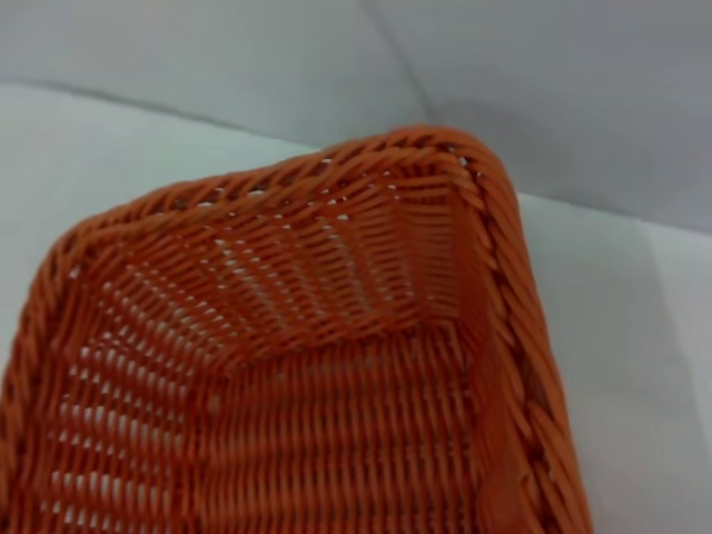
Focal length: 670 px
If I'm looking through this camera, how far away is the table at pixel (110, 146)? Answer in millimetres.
491
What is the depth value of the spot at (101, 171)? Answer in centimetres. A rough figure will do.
48
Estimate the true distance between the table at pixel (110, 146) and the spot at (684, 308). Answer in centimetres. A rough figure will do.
39
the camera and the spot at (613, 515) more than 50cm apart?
no
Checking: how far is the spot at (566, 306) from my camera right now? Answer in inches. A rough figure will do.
12
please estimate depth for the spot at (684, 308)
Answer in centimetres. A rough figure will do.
30
